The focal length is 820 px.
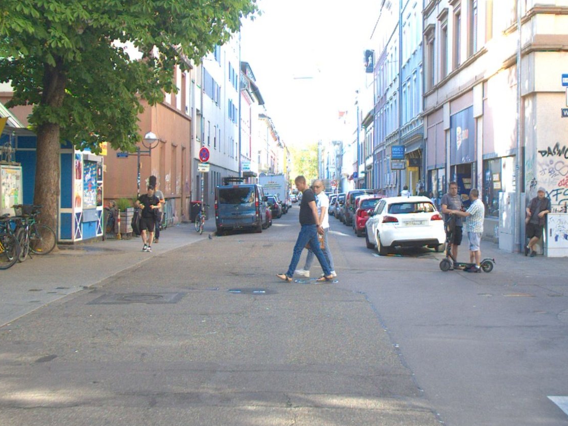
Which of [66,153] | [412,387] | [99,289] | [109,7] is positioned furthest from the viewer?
[66,153]

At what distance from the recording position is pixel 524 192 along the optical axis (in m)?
21.0

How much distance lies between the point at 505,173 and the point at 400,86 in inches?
1026

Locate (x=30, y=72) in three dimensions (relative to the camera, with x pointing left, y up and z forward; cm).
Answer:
(648, 342, 2116)

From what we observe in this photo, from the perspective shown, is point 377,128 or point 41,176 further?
point 377,128

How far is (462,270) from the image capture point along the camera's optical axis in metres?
16.9

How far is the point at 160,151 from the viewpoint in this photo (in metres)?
34.1

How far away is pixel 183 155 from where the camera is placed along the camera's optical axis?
40.9m

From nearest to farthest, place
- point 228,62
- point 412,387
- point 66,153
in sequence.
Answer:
1. point 412,387
2. point 66,153
3. point 228,62

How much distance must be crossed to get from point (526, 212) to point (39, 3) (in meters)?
13.0

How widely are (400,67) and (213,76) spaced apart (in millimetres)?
12369

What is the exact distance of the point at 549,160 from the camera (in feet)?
66.9

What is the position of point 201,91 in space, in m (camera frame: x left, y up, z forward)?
(4.70, 6.64, 47.04)

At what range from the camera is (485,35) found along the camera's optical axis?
2634cm

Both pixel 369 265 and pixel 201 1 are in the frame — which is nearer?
pixel 201 1

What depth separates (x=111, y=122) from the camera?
70.8 feet

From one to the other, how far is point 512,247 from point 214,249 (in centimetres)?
810

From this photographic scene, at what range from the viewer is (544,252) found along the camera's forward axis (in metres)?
20.3

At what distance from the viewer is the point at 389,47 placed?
57205 millimetres

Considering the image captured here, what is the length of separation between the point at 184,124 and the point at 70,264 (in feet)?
76.7

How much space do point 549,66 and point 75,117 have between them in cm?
1167

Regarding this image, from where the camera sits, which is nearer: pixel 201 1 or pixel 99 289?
pixel 99 289

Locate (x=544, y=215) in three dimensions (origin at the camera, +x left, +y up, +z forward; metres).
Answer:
(-6.41, -0.05, 19.91)
